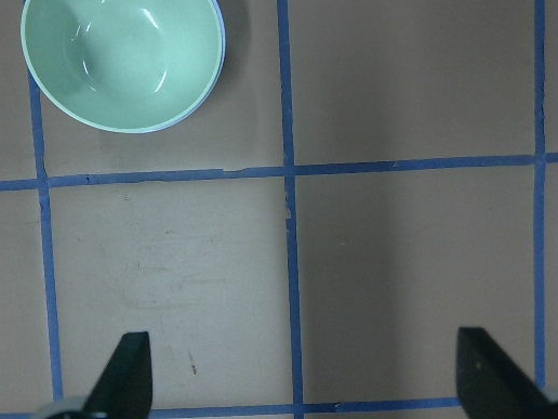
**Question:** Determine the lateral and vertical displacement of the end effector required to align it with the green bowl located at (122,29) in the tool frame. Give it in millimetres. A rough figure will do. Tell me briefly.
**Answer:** 144 millimetres to the left and 144 millimetres up, roughly.

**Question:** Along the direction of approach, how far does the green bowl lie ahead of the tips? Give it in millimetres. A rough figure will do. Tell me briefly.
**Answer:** About 325 millimetres.

